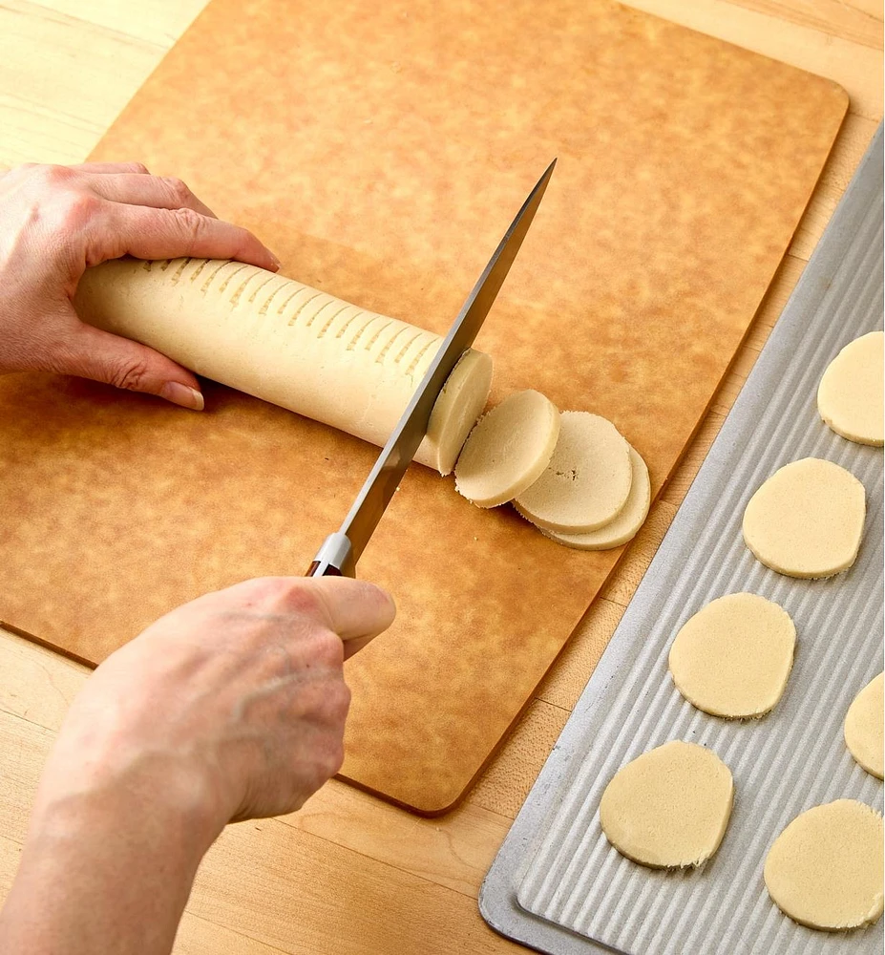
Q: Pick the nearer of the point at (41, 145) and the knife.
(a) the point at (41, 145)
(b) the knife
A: b
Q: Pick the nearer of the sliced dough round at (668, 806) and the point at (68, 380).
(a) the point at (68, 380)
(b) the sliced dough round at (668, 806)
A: b
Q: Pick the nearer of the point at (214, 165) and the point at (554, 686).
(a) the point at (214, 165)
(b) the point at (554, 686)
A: b
